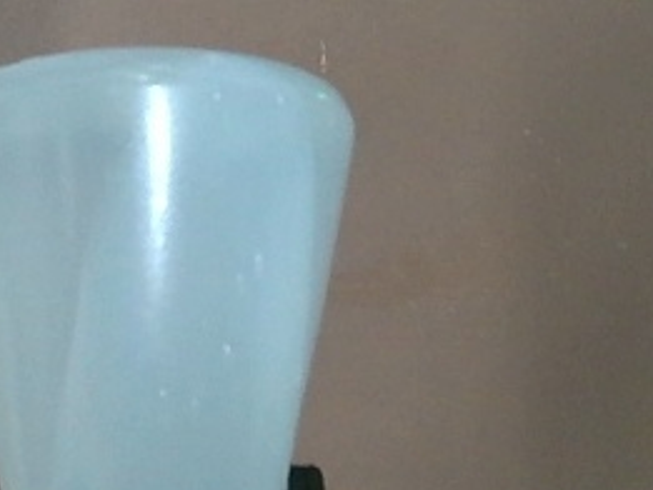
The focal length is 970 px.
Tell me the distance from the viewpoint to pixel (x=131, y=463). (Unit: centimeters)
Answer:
Around 12.0 centimeters
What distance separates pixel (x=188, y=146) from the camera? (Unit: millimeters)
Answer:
Around 118 millimeters
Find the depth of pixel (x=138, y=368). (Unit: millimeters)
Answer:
Around 118 millimeters
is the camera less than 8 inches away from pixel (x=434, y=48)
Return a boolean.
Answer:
False
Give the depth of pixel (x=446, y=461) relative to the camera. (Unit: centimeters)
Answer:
Around 41.0 centimeters
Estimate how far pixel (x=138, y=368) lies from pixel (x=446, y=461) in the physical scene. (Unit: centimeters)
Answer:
Around 30.9 centimeters
